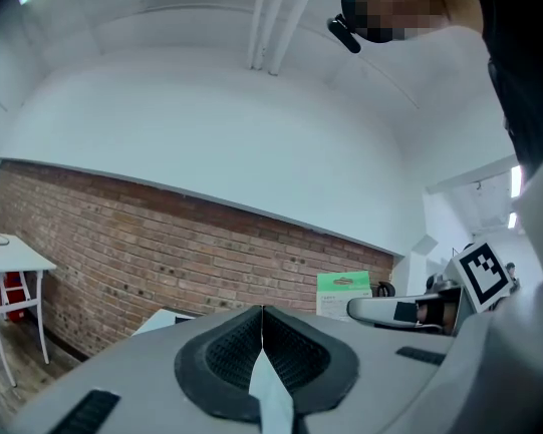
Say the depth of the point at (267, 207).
840 millimeters
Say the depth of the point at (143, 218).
729 millimeters
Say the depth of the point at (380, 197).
1203 millimeters
